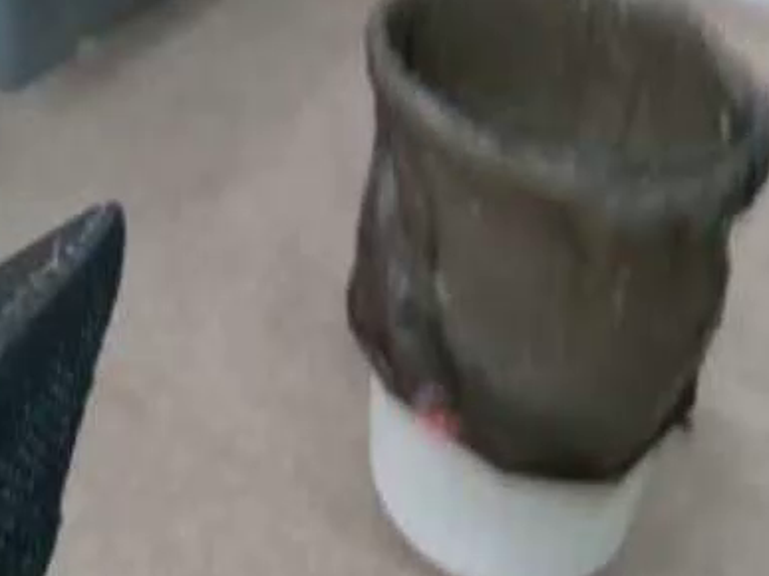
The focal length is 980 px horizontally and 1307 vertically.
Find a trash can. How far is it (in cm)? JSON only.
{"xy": [491, 217], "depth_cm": 49.6}
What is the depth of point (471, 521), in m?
0.573
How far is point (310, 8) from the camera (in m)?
1.192
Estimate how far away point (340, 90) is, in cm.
106.2
